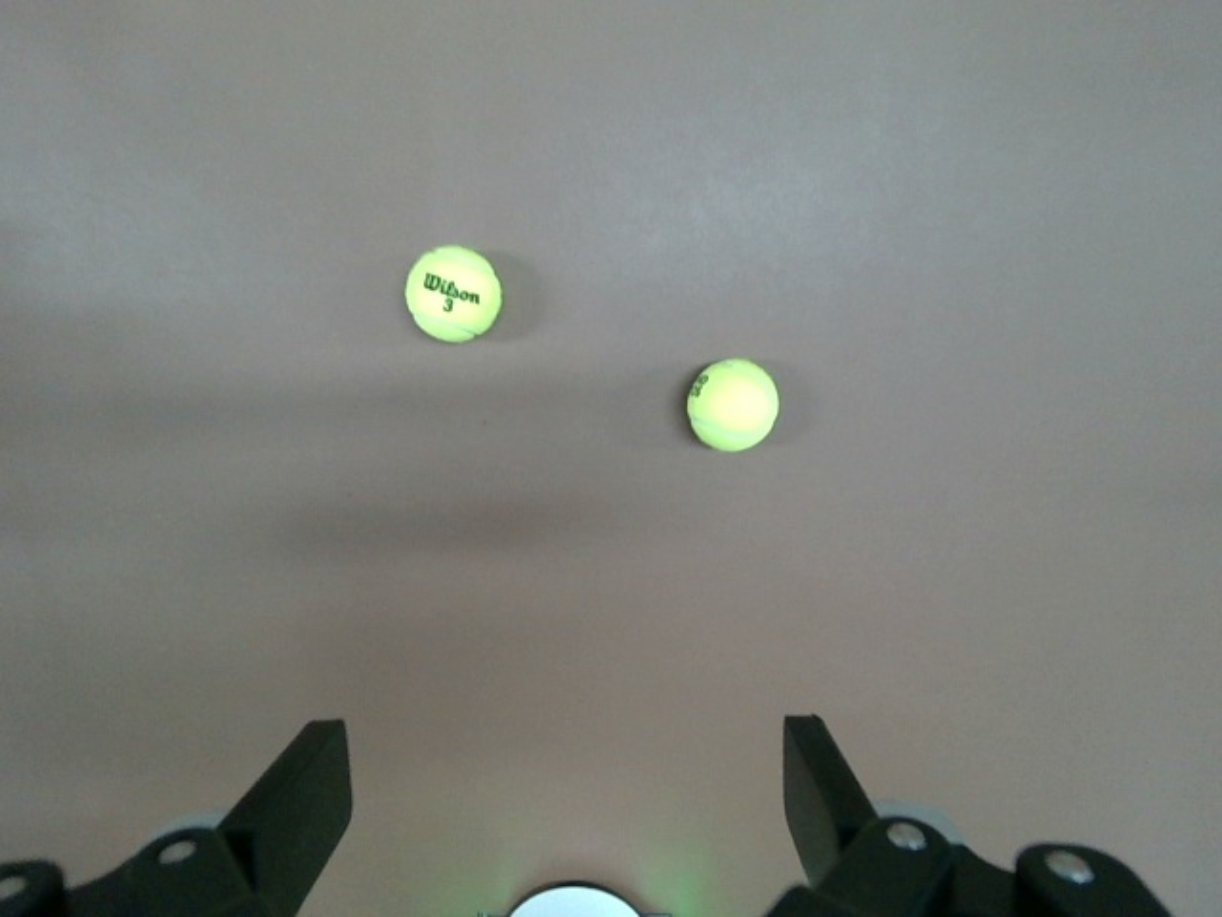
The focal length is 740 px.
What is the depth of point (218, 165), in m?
0.553
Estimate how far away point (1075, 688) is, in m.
0.656
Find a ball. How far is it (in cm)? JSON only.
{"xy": [451, 291], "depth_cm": 51.6}
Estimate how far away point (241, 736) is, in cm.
67.0
